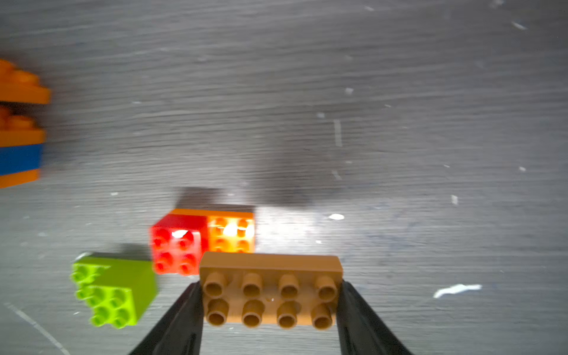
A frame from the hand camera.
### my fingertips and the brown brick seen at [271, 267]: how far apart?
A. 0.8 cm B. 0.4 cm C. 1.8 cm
C.

